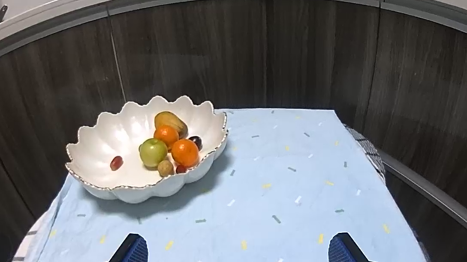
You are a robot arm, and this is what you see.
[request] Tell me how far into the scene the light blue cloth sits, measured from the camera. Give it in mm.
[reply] 407 millimeters.
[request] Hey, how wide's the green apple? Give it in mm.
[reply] 48 millimeters.
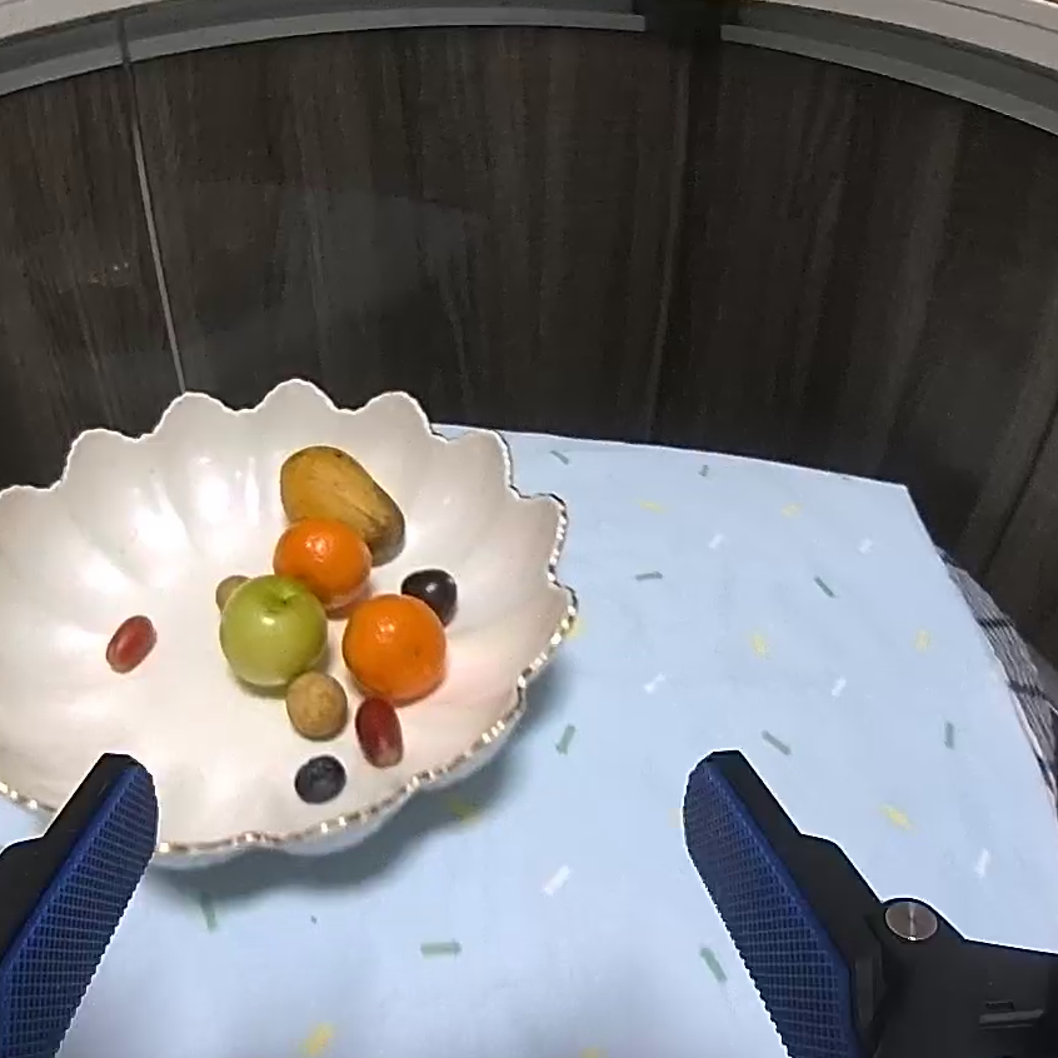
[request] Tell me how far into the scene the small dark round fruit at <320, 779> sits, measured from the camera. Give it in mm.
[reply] 293 millimeters.
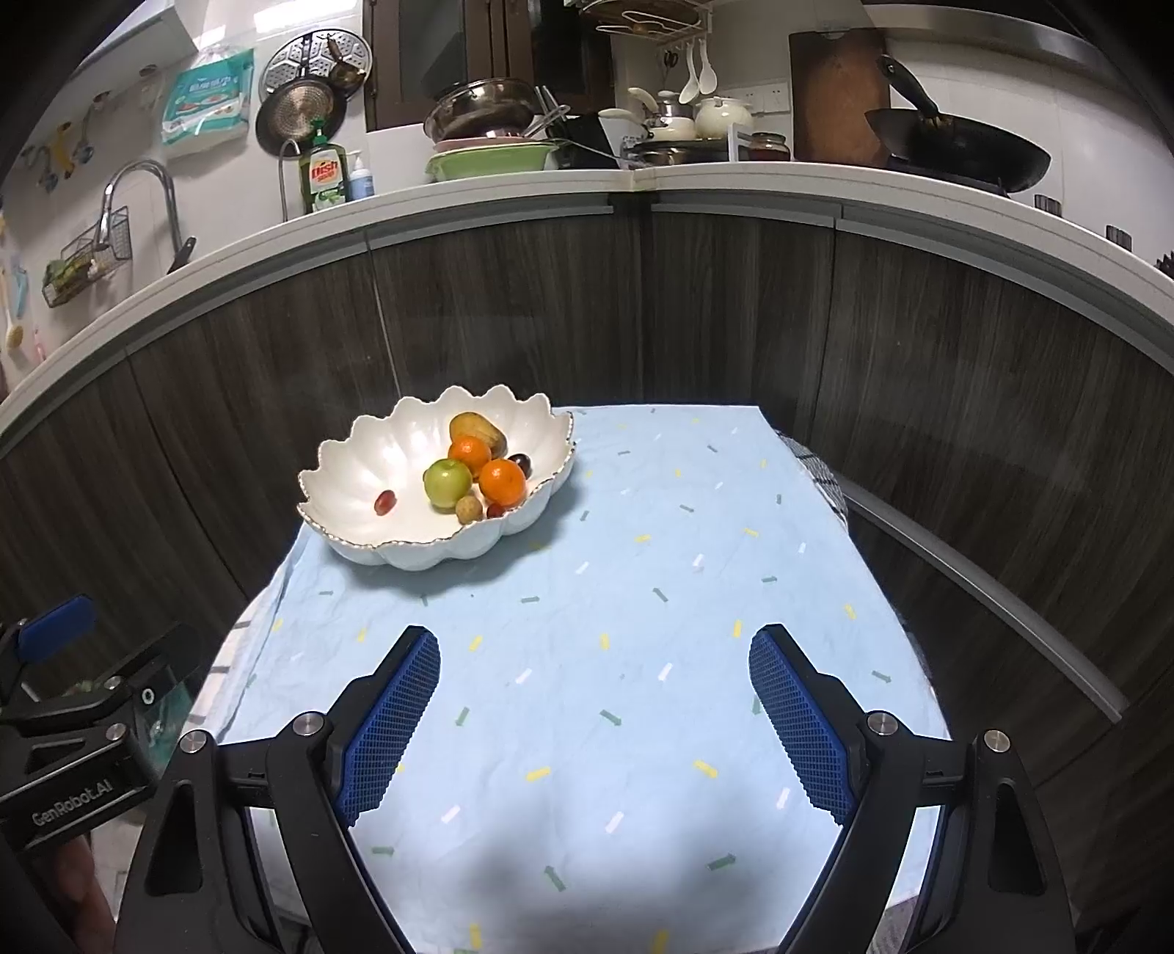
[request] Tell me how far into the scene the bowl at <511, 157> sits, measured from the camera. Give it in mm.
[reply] 731 millimeters.
